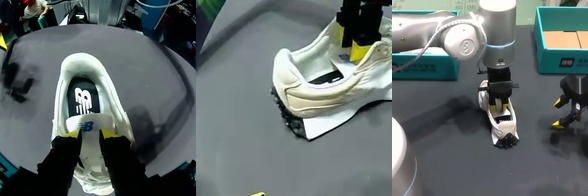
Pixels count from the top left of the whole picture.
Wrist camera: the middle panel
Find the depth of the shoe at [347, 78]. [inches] I'd estimate 8.5 in.
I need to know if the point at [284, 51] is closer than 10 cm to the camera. No.
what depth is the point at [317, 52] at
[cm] 26.7 cm.
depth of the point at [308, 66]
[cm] Roughly 27.5 cm.
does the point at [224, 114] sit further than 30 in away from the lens No.
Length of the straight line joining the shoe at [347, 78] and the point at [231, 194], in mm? Looks like 234 mm.
